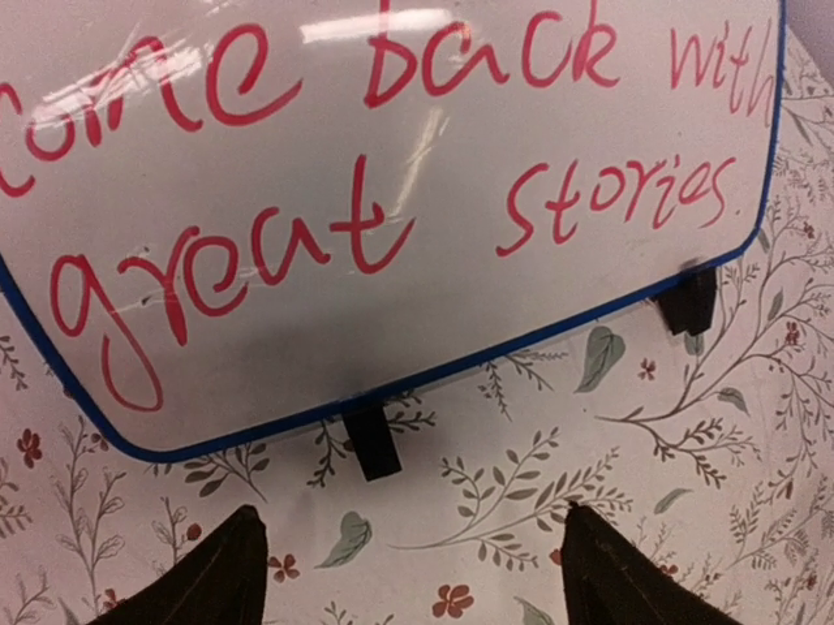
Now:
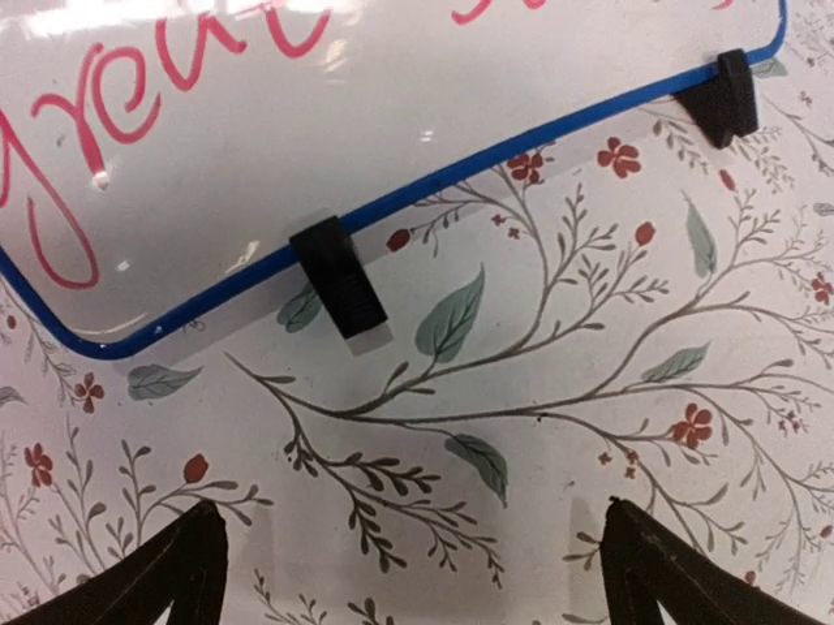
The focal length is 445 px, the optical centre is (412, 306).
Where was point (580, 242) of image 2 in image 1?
out of view
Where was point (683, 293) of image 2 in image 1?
out of view
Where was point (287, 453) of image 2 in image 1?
out of view
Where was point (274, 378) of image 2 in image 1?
out of view
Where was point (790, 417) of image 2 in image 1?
out of view
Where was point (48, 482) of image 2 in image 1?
out of view
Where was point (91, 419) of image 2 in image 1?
out of view
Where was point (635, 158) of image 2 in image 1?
[466, 594]
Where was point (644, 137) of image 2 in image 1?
[471, 569]
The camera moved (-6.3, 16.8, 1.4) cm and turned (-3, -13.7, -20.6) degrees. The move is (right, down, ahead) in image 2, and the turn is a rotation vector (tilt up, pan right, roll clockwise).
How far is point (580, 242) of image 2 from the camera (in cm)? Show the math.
In image 1: out of view, so can't triangulate
Estimated depth ≈ 13.5 cm
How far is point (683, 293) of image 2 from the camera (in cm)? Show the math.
In image 1: out of view, so can't triangulate
Estimated depth ≈ 13.0 cm
